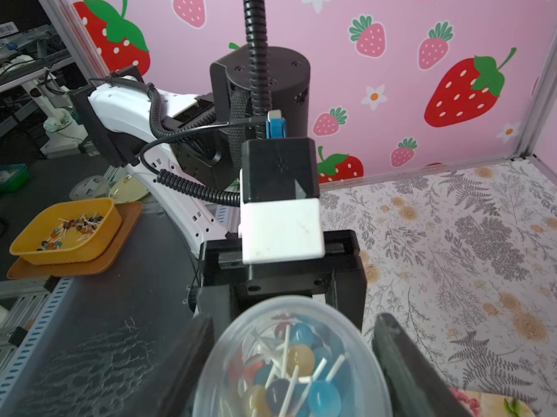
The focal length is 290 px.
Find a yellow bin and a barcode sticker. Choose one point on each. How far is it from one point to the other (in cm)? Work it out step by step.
Yellow bin: pixel (78, 251), depth ≈ 69.0 cm
Barcode sticker: pixel (6, 28), depth ≈ 63.1 cm
Difference in the image plane ≈ 48.6 cm
Depth difference = 69.0 - 63.1 = 5.9 cm
Straight-line distance = √(difference in the image plane² + depth difference²) = √(48.6² + 5.9²) = 49.0 cm
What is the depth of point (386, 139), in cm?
78.4
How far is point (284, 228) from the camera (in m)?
0.12
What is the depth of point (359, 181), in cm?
83.7
